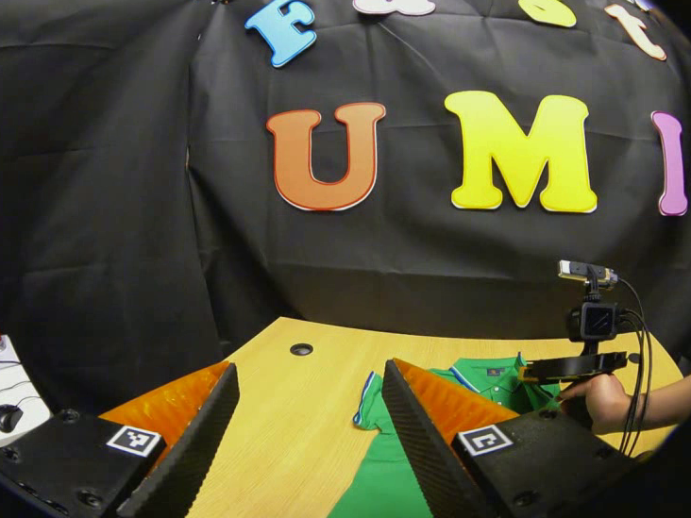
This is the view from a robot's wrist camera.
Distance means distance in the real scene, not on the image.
est. distance pixel (323,317) to pixel (311,176): 15.9 inches.
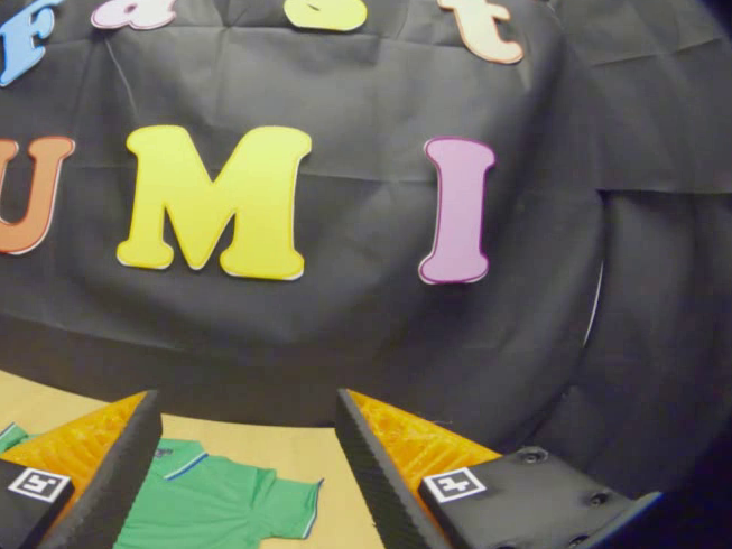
est. distance pixel (439,413) to pixel (57,250): 35.7 inches.
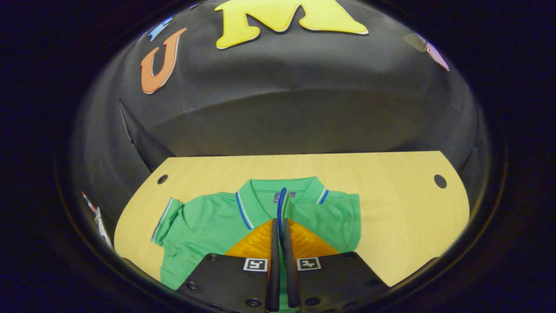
est. distance pixel (308,120) to pixel (231,152): 9.8 inches.
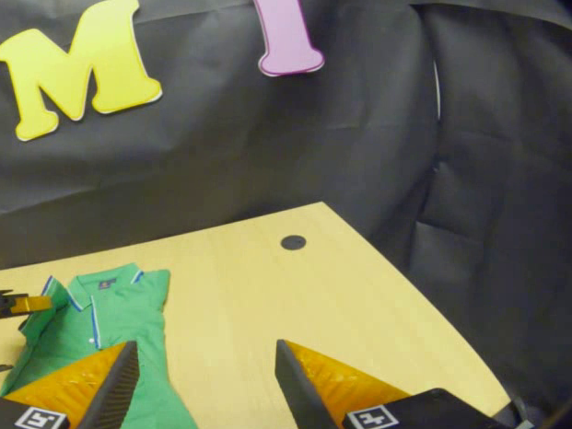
est. distance pixel (149,318) to pixel (359,265): 15.1 inches.
